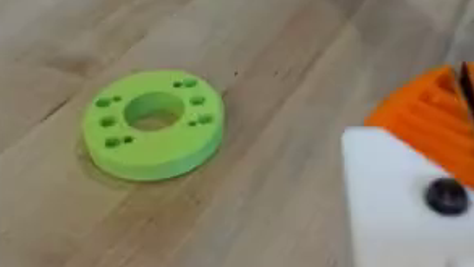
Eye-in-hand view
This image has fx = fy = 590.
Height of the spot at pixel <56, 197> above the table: 0.0 in
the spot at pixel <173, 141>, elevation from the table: 0.8 in
